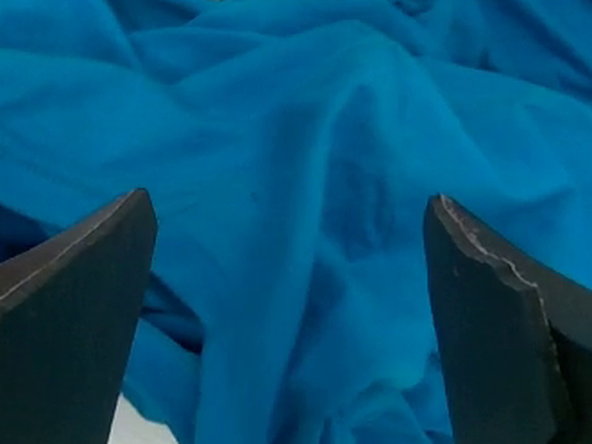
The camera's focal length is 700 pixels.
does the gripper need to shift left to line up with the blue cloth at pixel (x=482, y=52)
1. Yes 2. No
2
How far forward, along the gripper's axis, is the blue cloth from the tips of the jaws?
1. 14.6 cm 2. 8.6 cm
1
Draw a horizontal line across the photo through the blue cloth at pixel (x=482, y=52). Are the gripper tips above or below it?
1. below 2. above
1
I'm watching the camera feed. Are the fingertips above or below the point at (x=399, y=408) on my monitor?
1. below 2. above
2
